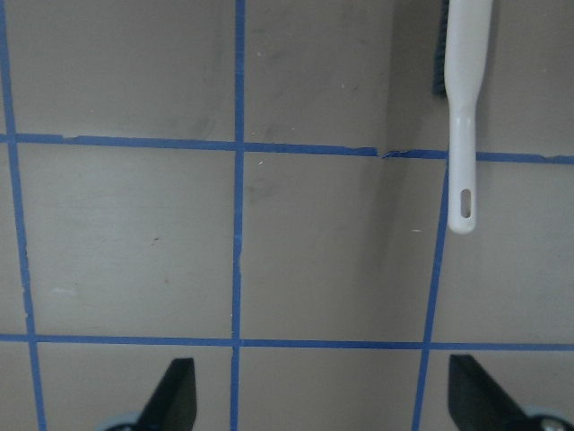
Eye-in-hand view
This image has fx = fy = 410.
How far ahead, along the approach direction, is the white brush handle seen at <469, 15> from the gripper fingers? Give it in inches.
9.7 inches
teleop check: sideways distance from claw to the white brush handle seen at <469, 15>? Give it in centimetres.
15.6 centimetres right
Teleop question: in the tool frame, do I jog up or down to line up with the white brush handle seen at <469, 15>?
up
